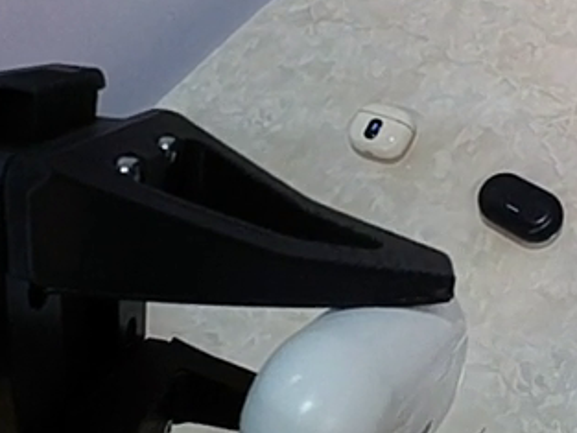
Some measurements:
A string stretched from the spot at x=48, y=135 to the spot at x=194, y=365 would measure 7.4 centimetres.
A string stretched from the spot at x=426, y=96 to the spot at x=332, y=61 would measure 11.4 centimetres.
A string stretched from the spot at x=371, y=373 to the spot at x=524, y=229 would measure 35.9 centimetres.
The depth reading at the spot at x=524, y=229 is 42.4 centimetres.
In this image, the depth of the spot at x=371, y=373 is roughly 9.9 centimetres.
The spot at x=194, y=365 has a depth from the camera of 16.2 centimetres.
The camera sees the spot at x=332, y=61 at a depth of 59.9 centimetres.
